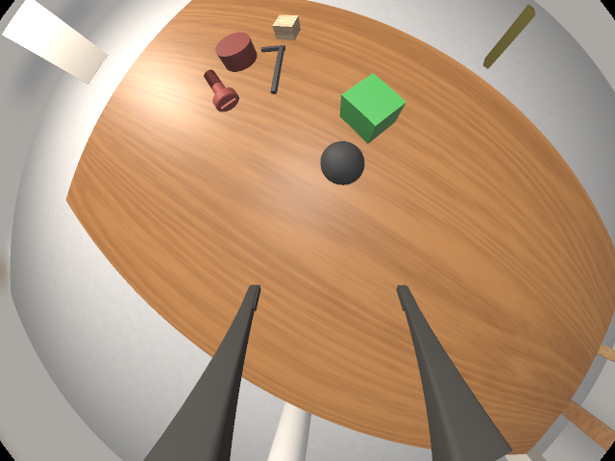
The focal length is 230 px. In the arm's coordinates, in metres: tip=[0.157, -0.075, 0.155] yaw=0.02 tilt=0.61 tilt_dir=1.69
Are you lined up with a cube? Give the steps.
Cube: at (370, 108)
Going straight down, the gripper lands at: (329, 264)
Offset right in the picture ≈ 0.039 m
Offset up in the picture ≈ 0.148 m
Picture right, in the arm's axes = (cos(yaw), sin(yaw)) = (cos(0.02), sin(0.02)) = (1.000, 0.020)
Picture up, in the arm's axes = (-sin(yaw), cos(yaw)) = (-0.020, 1.000)
Move = offset right · picture right + offset up · picture up = 0.039 · (1.000, 0.020) + 0.148 · (-0.020, 1.000) = (0.036, 0.149) m
Target = tip + move = (0.157, -0.075) + (0.036, 0.149) = (0.193, 0.074) m
Length of the move = √(0.036² + 0.149²) = 0.153 m
Lined up (within 0.02 m)? 0.153 ≥ 0.02, so no
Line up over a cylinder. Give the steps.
Cylinder: at (236, 52)
Going straight down, the gripper lands at: (329, 264)
Offset right in the picture ≈ -0.109 m
Offset up in the picture ≈ 0.251 m
Picture right, in the arm's axes = (cos(yaw), sin(yaw)) = (cos(0.02), sin(0.02)) = (1.000, 0.020)
Picture up, in the arm's axes = (-sin(yaw), cos(yaw)) = (-0.020, 1.000)
Move = offset right · picture right + offset up · picture up = -0.109 · (1.000, 0.020) + 0.251 · (-0.020, 1.000) = (-0.114, 0.249) m
Target = tip + move = (0.157, -0.075) + (-0.114, 0.249) = (0.043, 0.174) m
Length of the move = √((-0.114)² + 0.249²) = 0.274 m
Lined up before moving (within 0.02 m)? 0.274 ≥ 0.02, so no
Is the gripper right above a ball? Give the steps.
Ball: at (342, 162)
Going straight down, the gripper lands at: (329, 264)
Offset right in the picture ≈ 0.011 m
Offset up in the picture ≈ 0.094 m
Picture right, in the arm's axes = (cos(yaw), sin(yaw)) = (cos(0.02), sin(0.02)) = (1.000, 0.020)
Picture up, in the arm's axes = (-sin(yaw), cos(yaw)) = (-0.020, 1.000)
Move = offset right · picture right + offset up · picture up = 0.011 · (1.000, 0.020) + 0.094 · (-0.020, 1.000) = (0.009, 0.094) m
Target = tip + move = (0.157, -0.075) + (0.009, 0.094) = (0.166, 0.019) m
Length of the move = √(0.009² + 0.094²) = 0.094 m
Lined up (within 0.02 m)? 0.094 ≥ 0.02, so no
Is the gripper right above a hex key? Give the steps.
Hex key: at (278, 64)
Going straight down, the gripper lands at: (329, 264)
Offset right in the picture ≈ -0.061 m
Offset up in the picture ≈ 0.242 m
Picture right, in the arm's axes = (cos(yaw), sin(yaw)) = (cos(0.02), sin(0.02)) = (1.000, 0.020)
Picture up, in the arm's axes = (-sin(yaw), cos(yaw)) = (-0.020, 1.000)
Move = offset right · picture right + offset up · picture up = -0.061 · (1.000, 0.020) + 0.242 · (-0.020, 1.000) = (-0.066, 0.241) m
Target = tip + move = (0.157, -0.075) + (-0.066, 0.241) = (0.091, 0.166) m
Length of the move = √((-0.066)² + 0.241²) = 0.250 m
Lined up (within 0.02 m)? 0.250 ≥ 0.02, so no
